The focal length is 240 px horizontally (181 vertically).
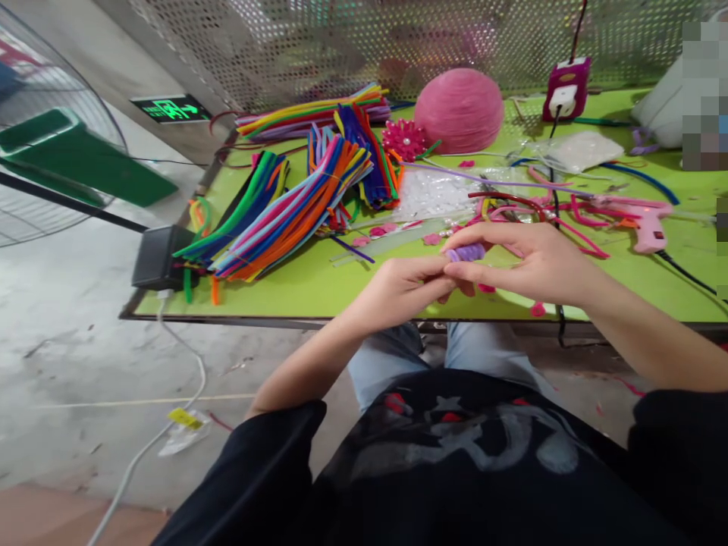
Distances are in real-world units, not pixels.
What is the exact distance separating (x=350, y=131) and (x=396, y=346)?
23.98 inches

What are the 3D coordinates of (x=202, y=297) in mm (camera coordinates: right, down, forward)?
(-233, 50, 421)

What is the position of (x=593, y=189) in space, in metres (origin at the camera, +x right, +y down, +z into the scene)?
(0.366, -0.180, 0.311)

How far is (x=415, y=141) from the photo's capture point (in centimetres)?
41.6

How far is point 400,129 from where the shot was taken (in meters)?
0.41

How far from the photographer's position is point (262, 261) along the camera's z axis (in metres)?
0.37

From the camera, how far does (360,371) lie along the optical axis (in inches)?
21.84

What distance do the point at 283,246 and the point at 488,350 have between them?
48.8 cm

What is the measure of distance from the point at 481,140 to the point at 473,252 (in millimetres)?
379

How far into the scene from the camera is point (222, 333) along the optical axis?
140.6cm

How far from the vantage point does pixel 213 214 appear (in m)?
0.51

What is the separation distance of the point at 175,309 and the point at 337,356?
0.31m

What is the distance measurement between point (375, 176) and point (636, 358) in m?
0.45

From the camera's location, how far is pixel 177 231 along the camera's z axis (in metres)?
0.45

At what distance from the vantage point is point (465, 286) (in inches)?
7.73

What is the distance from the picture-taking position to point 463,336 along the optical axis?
52.6 cm

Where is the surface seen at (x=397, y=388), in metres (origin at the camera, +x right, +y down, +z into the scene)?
(0.051, 0.226, 0.344)

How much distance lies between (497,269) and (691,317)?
1.013ft
